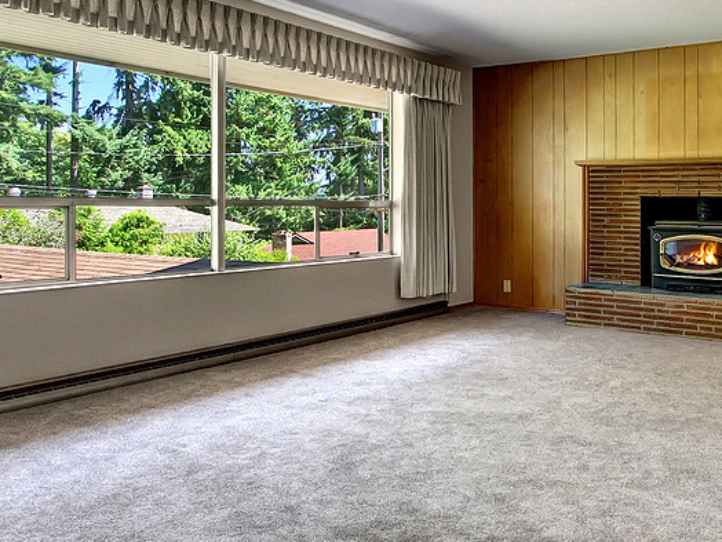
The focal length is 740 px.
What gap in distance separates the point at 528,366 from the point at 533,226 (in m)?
2.56

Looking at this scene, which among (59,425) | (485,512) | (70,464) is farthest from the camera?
(59,425)

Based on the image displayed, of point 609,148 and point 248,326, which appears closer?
point 248,326

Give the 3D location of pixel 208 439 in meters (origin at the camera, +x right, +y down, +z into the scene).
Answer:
(-0.63, 0.71, 3.20)

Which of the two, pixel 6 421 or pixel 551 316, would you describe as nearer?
pixel 6 421

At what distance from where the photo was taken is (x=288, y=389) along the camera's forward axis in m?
4.07

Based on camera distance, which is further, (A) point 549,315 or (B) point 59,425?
(A) point 549,315

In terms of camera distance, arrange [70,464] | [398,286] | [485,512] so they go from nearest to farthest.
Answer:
[485,512]
[70,464]
[398,286]

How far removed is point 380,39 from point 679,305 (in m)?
3.10

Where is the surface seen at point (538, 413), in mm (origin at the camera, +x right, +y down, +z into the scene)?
(838, 668, 3458)

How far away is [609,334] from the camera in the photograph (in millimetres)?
5562

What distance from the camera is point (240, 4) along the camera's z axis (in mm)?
4700

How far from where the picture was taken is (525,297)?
22.5 feet

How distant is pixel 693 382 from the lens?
13.0 feet

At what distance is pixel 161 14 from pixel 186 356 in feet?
6.50

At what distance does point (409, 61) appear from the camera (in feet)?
19.9

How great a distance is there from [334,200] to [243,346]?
1.41 meters

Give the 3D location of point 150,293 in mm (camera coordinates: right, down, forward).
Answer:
(-1199, 126, 4401)

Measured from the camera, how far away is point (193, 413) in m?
3.62

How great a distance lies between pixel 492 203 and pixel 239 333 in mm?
3106

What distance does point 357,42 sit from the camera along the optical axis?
5654 mm

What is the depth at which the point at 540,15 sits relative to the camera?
508 centimetres

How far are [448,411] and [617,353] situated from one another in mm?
1808
